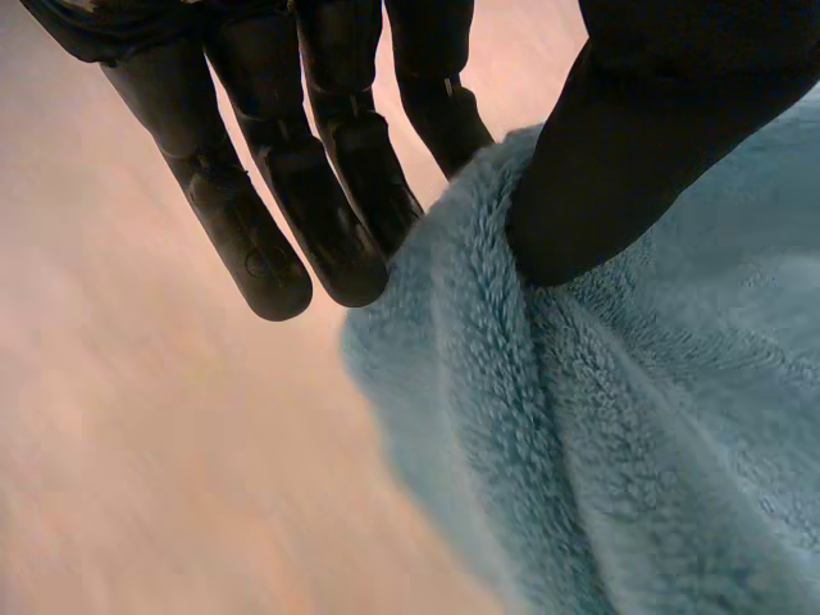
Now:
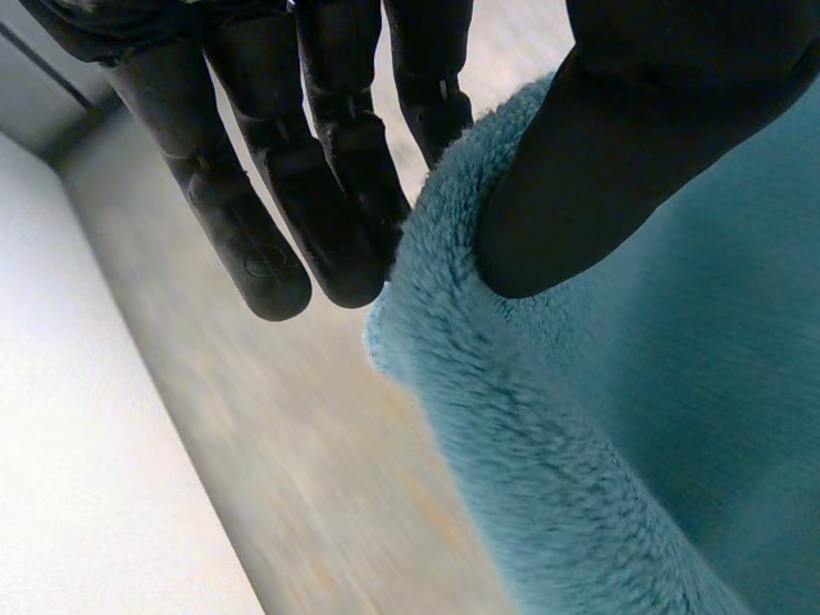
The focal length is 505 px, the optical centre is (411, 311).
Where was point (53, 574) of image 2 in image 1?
out of view
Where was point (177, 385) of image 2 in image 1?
out of view
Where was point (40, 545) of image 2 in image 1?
out of view
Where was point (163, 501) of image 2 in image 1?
out of view
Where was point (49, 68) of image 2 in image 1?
out of view
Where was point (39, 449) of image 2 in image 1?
out of view
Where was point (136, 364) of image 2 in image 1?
out of view
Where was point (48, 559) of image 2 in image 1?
out of view
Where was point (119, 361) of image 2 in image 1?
out of view
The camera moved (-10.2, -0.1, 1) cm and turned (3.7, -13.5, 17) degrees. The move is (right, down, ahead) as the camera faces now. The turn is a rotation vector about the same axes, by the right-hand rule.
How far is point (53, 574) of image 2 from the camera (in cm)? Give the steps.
Same point in image 1: out of view, so can't triangulate
Estimated depth ~ 40.1 cm
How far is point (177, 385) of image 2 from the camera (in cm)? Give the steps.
Same point in image 1: out of view, so can't triangulate
Estimated depth ~ 71.3 cm
